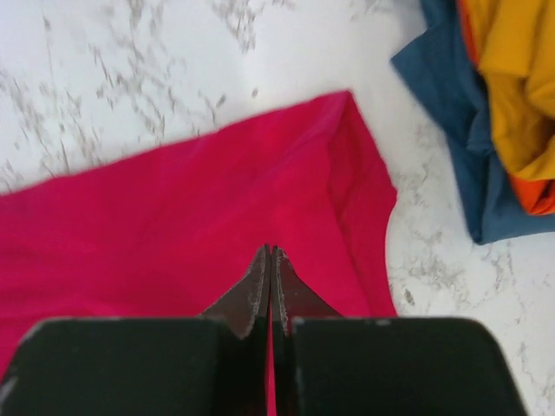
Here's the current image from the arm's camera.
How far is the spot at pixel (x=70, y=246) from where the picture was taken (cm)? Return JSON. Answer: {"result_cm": 24.6}
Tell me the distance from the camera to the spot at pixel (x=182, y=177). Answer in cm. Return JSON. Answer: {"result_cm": 24.7}
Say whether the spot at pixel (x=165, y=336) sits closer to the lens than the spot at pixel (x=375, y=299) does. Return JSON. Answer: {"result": true}
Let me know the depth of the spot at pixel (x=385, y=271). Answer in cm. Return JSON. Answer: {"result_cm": 24.4}
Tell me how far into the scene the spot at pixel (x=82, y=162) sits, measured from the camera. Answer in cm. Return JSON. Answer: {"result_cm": 25.4}
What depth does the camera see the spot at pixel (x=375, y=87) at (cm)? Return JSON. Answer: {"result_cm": 25.8}
